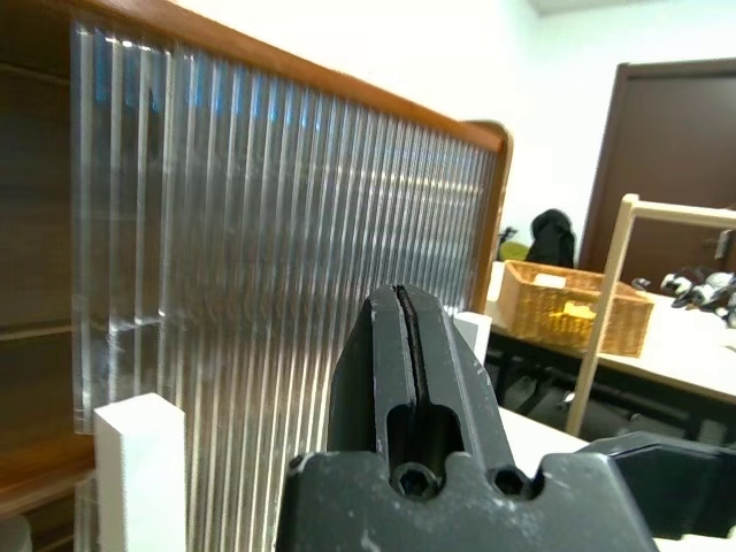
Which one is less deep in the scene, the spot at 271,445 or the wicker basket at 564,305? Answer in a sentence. Depth-wise, of the spot at 271,445 and the wicker basket at 564,305, the nearer is the spot at 271,445.
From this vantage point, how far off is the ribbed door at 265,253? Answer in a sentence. Along the camera's viewing axis, the ribbed door at 265,253 is 21.4 cm out.
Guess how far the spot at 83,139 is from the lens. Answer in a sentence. The z-distance from the camera to the spot at 83,139 is 14.8 cm.
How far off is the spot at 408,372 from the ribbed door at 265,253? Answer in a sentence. The vector from the ribbed door at 265,253 to the spot at 408,372 has a length of 15.4 cm.
